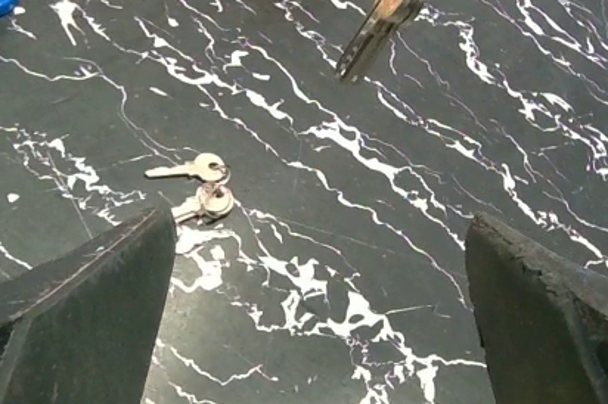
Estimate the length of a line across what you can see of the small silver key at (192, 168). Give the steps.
Physical span ≈ 4.2 cm
Edges: (151, 168), (228, 168)
Span in pixels = 228 − 151 = 77 px
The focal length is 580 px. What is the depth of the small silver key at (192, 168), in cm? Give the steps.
Depth = focal length × physical span / span in pixels = 580 × 4.2 / 77 = 31.6 cm
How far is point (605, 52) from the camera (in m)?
0.56
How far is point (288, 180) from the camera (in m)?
0.34
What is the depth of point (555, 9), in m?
0.57
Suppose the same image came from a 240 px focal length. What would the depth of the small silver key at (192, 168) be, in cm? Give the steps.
Depth = focal length × physical span / span in pixels = 240 × 4.2 / 77 = 13.1 cm
